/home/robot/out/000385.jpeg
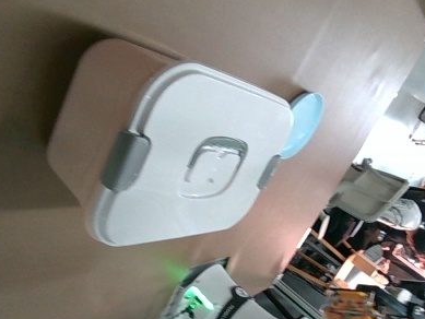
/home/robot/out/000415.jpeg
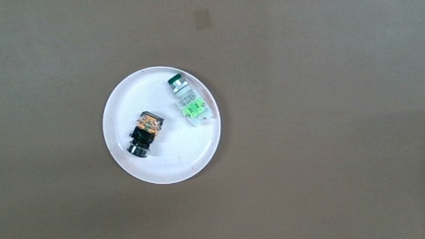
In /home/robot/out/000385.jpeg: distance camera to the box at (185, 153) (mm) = 504
